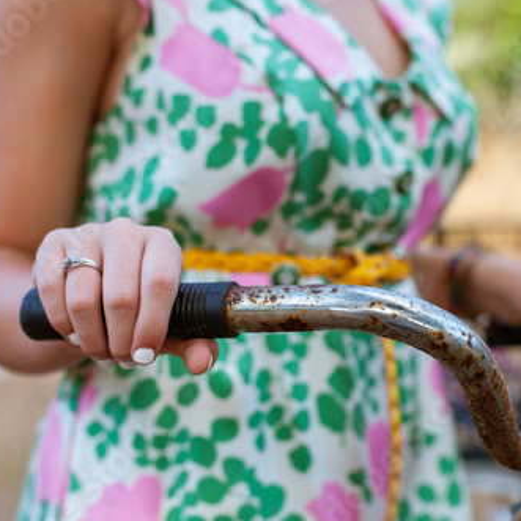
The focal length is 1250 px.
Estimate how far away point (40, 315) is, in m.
0.739
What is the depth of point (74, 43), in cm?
87.2
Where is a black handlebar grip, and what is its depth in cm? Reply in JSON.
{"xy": [183, 315], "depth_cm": 73.6}
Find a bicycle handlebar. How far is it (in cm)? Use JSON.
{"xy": [432, 340], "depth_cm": 73.8}
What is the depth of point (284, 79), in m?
0.917
